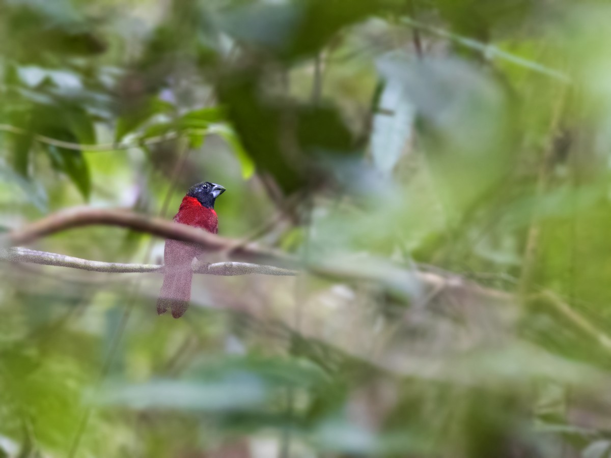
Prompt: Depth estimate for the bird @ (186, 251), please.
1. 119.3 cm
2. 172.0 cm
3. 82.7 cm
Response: 3

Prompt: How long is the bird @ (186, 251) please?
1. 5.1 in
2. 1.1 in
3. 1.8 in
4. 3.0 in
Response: 1

